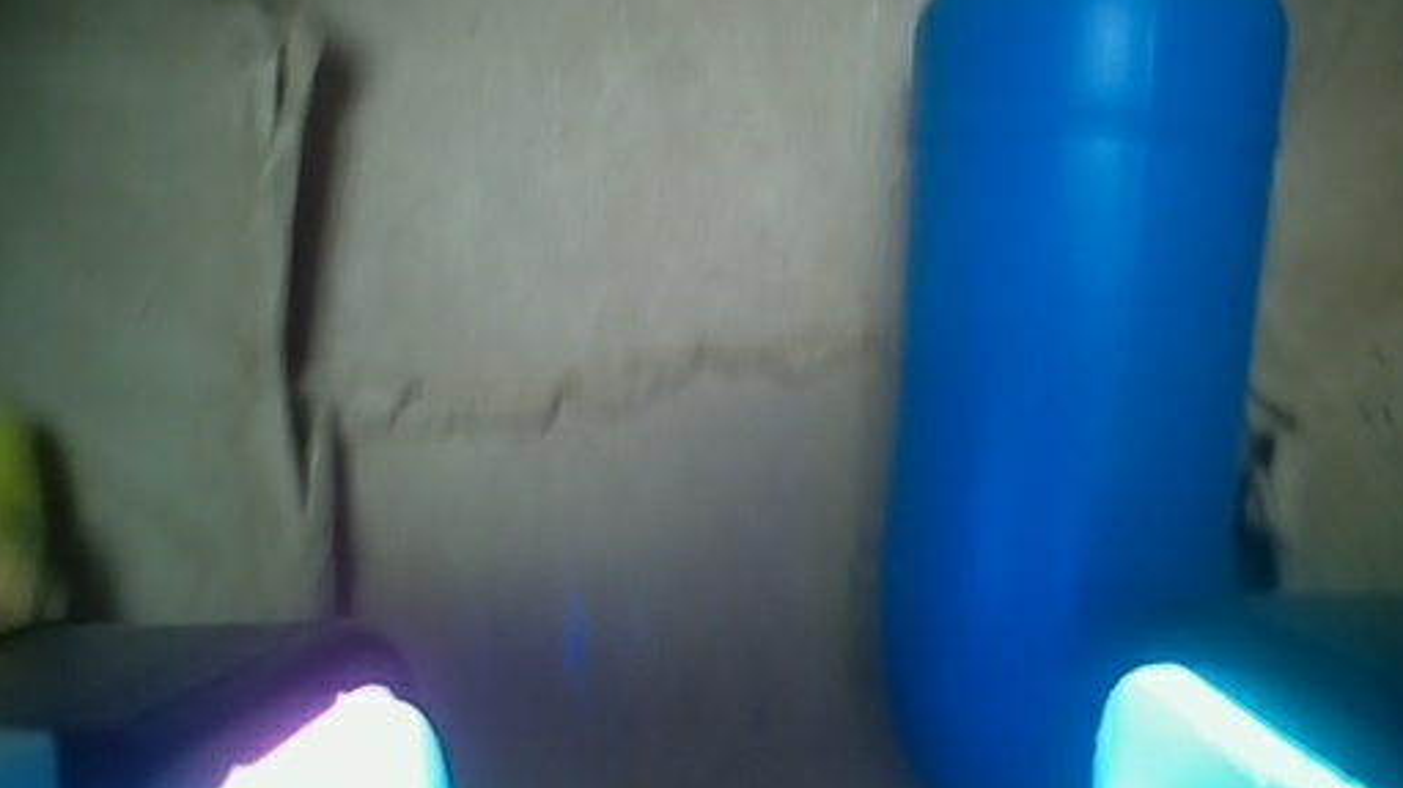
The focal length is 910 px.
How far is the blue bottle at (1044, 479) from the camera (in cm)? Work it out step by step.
Actual size ~ 3.2 cm
Endpoints: (894, 470), (1234, 491)
Size in the image = sqrt((1234 - 894)**2 + (491 - 470)**2) = 341 px
Distance from the camera = focal length * actual size / size in the image = 910 * 3.2 / 341 = 8.5 cm
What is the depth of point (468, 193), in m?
0.10
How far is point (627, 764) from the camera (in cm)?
10.1
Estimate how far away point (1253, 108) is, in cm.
8.0
